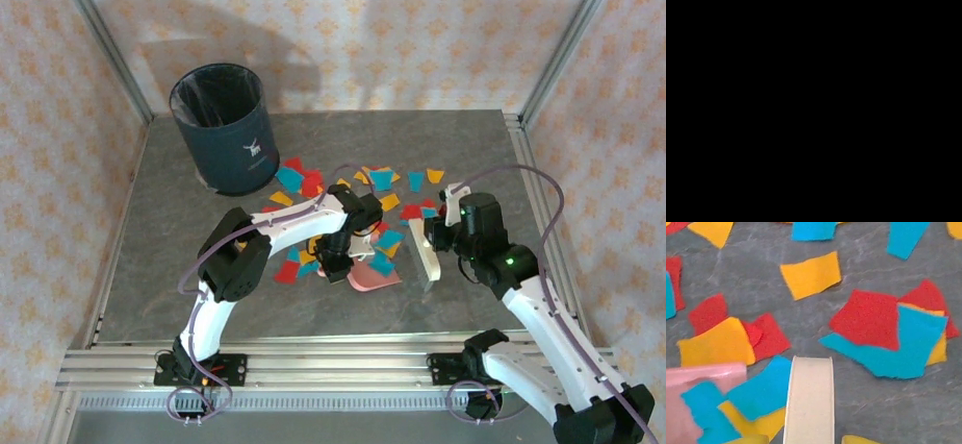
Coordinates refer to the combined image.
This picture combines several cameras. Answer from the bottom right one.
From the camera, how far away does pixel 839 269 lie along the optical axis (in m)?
0.34

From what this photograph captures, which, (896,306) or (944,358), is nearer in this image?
(944,358)

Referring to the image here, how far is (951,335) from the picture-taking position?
29.7 cm

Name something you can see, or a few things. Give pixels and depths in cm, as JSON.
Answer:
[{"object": "scraps", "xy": [882, 321], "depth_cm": 30.8}]

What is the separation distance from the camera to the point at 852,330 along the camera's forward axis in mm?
308

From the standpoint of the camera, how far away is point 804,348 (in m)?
0.31

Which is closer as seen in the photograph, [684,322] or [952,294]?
[952,294]

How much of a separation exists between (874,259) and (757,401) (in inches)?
6.80

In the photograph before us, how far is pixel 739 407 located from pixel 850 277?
6.17 inches

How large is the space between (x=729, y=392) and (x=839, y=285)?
0.464 feet

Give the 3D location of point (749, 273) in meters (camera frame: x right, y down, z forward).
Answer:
(-0.066, -0.060, 0.347)

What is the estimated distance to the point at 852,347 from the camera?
303 millimetres

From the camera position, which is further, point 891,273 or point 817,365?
point 891,273

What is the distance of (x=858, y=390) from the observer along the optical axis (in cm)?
28.9

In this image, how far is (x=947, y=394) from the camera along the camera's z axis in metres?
0.28

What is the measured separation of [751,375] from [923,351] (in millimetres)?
149

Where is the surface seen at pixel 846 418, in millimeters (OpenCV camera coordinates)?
(27, 69, 281)

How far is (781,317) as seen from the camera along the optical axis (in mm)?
323
